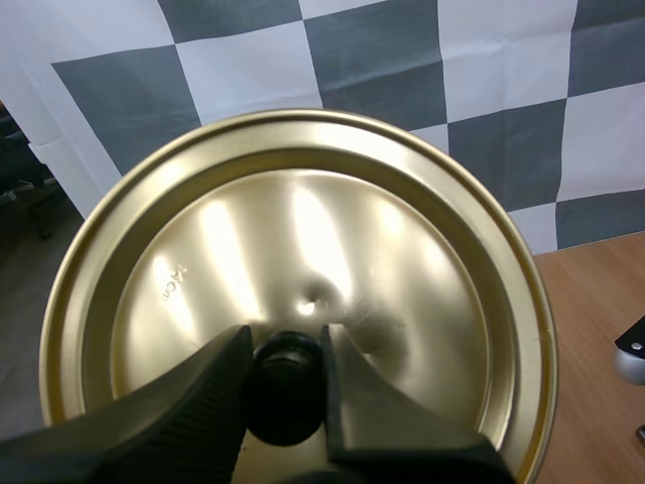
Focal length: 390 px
**Question:** Distance between pixel x=333, y=219 and the lid @ x=302, y=231 please
1: 2.6 cm
2: 1.3 cm
3: 5.2 cm
**Answer:** 2

**Question:** farther from camera: the lid @ x=302, y=231 than pixel x=43, y=211?
1: Yes
2: No
**Answer:** 2

**Question:** What's the camera's distance to pixel x=607, y=409?
1: 90.6 cm
2: 42.3 cm
3: 416.1 cm
4: 194.2 cm
**Answer:** 2

**Question:** Tell me the distance from the viewpoint to pixel x=153, y=46.
1: 45.7 cm
2: 24.6 cm
3: 13.3 cm
**Answer:** 1

**Question:** From the camera, how far is pixel x=340, y=98?
1: 107.1 cm
2: 49.6 cm
**Answer:** 2

**Question:** Which has the larger distance to the camera, pixel x=333, y=219 or pixel x=442, y=128?
1: pixel x=442, y=128
2: pixel x=333, y=219
**Answer:** 1

